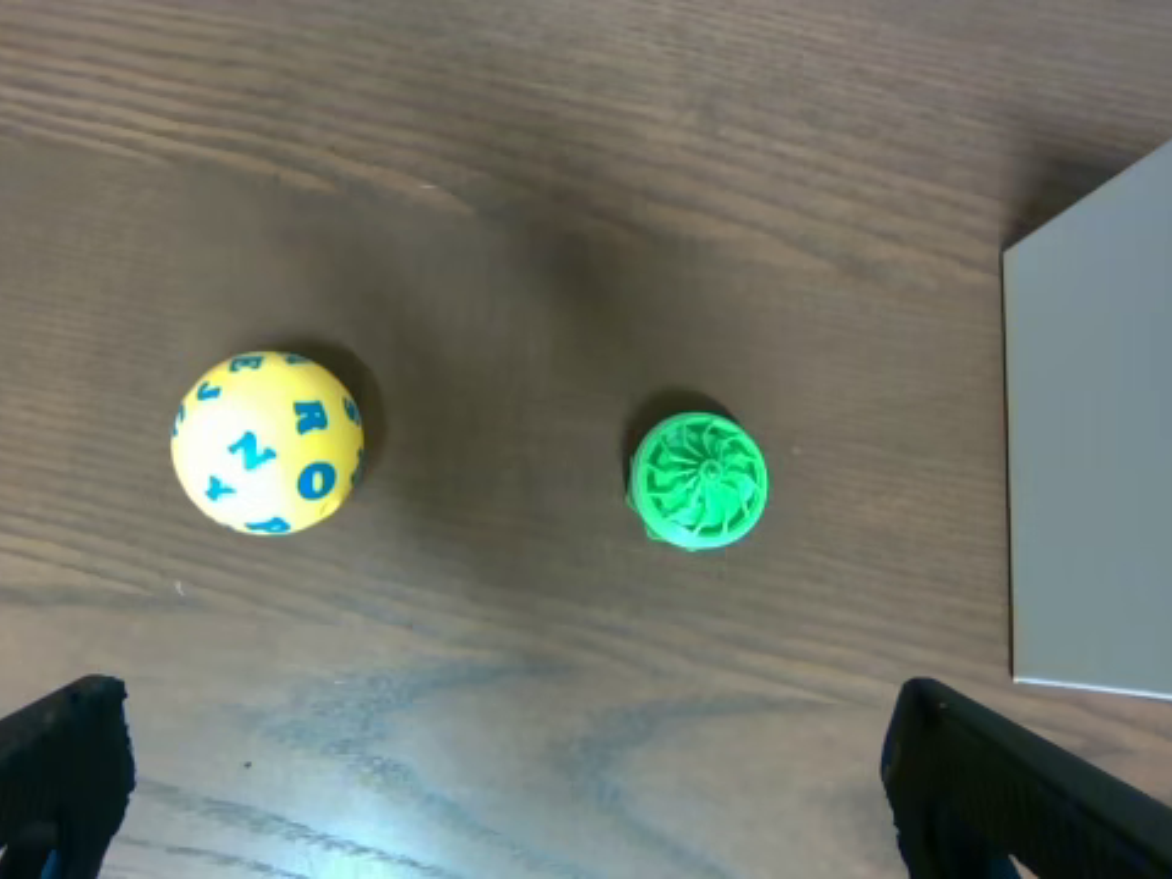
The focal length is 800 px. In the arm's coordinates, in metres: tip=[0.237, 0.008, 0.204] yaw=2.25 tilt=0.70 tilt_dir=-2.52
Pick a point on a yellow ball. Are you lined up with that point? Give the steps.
Yellow ball: at (264, 435)
Going straight down, the gripper lands at: (460, 665)
Offset right in the image ~ -0.065 m
Offset up in the image ~ 0.072 m
Image right, in the arm's axes = (cos(yaw), sin(yaw)) = (cos(2.25), sin(2.25)) = (-0.628, 0.778)
Image up, in the arm's axes = (-sin(yaw), cos(yaw)) = (-0.778, -0.628)
Move = offset right * image right + offset up * image up = -0.065 * (-0.628, 0.778) + 0.072 * (-0.778, -0.628) = (-0.015, -0.096) m
Goal = tip + move = (0.237, 0.008) + (-0.015, -0.096) = (0.222, -0.088) m
Distance to move = sqrt((-0.015)**2 + (-0.096)**2) = 0.097 m
Lined up (within 0.02 m)? 0.097 >= 0.02, so no
